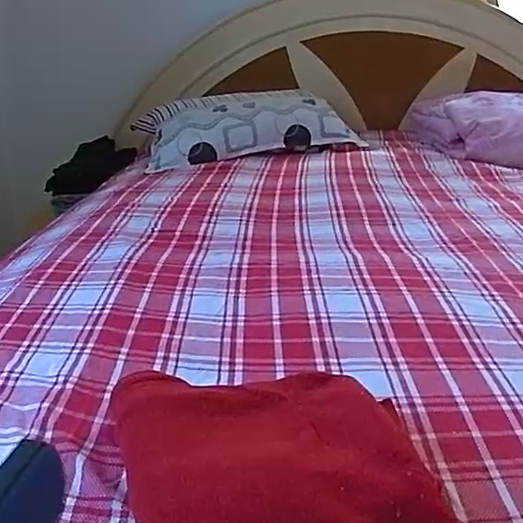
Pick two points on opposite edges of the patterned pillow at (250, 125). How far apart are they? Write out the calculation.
Physical size ≈ 53.4 cm
Endpoints: (150, 137), (337, 115)
Size in pixels = √((337 - 150)² + (137 - 115)²) = 188 px
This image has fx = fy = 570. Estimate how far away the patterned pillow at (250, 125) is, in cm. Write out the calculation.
Distance = focal length · physical size / size in pixels = 570 · 53.4 / 188 = 161.9 cm
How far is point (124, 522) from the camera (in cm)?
36.3
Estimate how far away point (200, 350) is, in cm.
59.5
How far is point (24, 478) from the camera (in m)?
0.091
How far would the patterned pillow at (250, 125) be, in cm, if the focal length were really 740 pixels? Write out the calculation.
Distance = focal length · physical size / size in pixels = 740 · 53.4 / 188 = 210.2 cm
